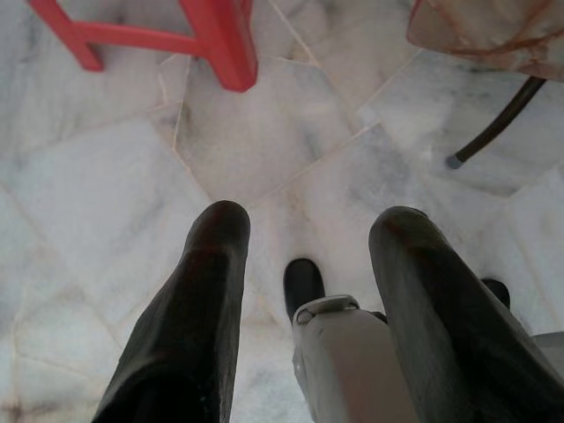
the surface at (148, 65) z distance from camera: 0.676 m
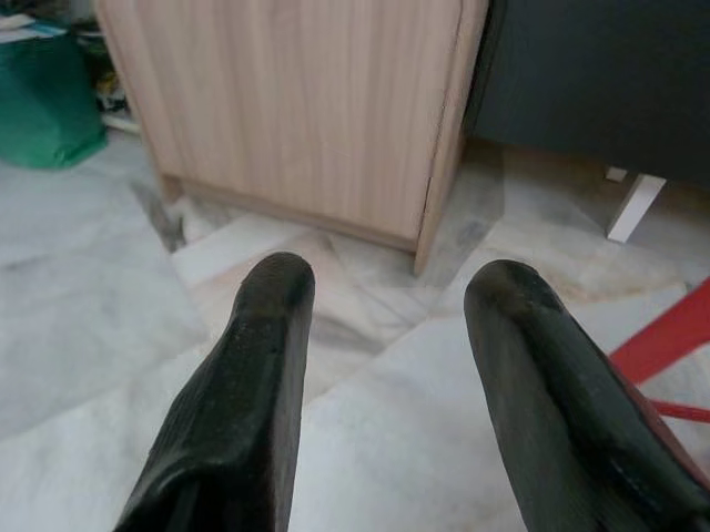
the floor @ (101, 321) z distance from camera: 0.779 m
